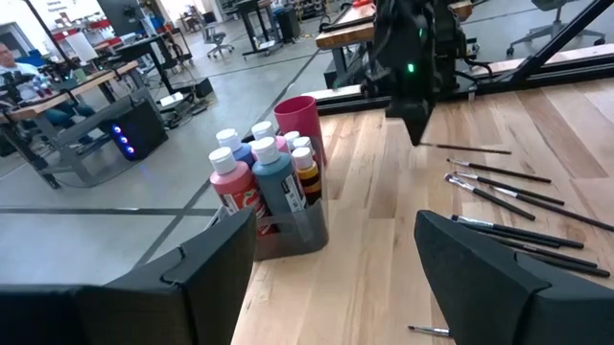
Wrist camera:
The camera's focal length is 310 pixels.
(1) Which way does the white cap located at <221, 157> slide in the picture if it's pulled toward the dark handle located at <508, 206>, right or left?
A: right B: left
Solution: A
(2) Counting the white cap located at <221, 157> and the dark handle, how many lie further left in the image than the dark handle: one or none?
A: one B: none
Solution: A
